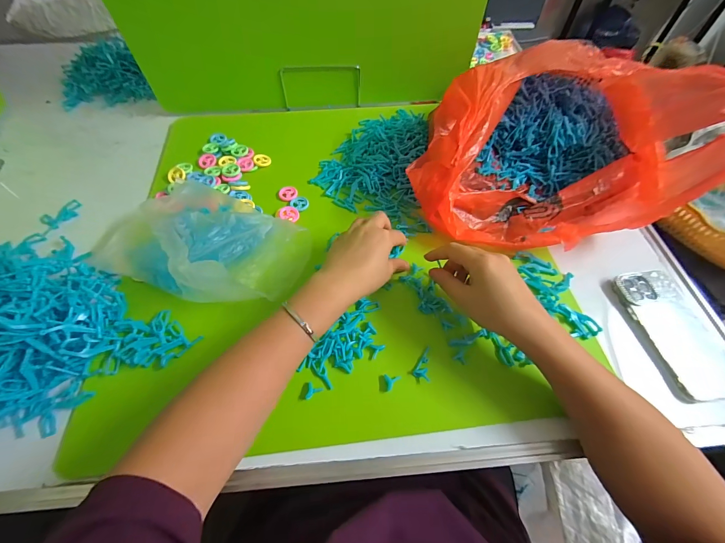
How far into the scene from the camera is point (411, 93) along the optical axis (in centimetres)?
74.9

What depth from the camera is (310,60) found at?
2.248ft

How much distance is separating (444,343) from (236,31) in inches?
26.21

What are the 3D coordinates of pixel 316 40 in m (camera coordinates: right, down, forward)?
(-0.098, -0.492, 0.667)

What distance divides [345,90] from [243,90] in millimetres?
222

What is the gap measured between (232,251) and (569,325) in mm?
431

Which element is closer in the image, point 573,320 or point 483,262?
point 483,262

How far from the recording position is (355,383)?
35.5cm

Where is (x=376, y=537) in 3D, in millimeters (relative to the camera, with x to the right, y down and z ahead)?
(12, 236, 278)

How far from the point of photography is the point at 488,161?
0.527 metres

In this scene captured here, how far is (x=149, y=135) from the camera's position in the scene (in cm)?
56.5

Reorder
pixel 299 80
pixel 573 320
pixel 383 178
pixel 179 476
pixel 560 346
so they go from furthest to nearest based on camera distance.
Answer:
pixel 299 80 → pixel 383 178 → pixel 573 320 → pixel 560 346 → pixel 179 476

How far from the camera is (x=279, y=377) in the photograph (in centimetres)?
28.5

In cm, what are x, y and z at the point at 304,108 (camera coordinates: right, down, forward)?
(-11.7, -32.7, 62.9)

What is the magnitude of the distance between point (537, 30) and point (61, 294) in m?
1.759

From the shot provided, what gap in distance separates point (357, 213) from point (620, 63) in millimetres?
421

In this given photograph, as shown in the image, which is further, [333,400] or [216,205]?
[216,205]

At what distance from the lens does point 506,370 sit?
1.191ft

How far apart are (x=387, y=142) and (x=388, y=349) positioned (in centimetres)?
34.8

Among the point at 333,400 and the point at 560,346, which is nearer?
the point at 560,346

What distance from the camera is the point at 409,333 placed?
1.263 ft

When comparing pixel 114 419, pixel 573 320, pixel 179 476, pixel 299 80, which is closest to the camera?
pixel 179 476

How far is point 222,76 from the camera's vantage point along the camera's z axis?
604mm
